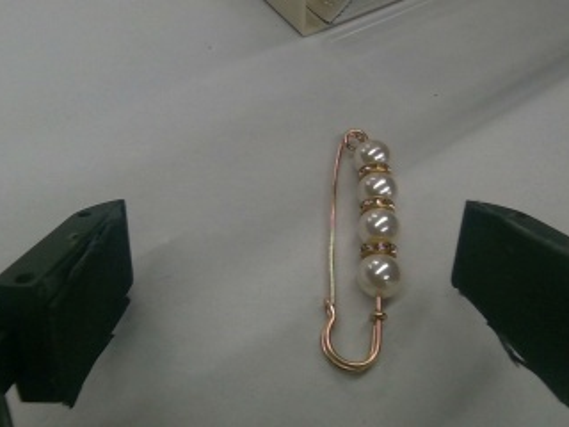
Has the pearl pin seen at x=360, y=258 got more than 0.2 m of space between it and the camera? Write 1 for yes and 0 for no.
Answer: 0
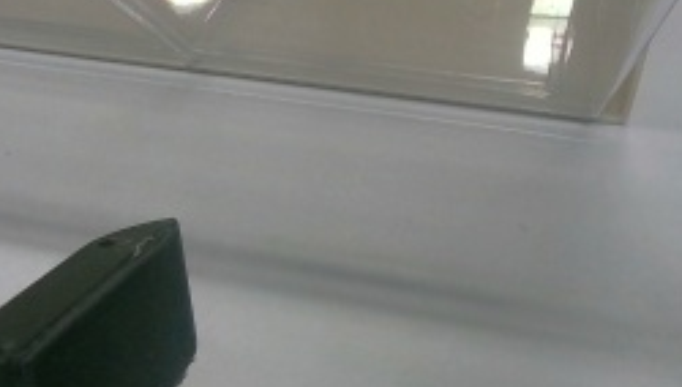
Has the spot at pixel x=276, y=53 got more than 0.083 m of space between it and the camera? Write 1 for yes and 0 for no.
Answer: 1
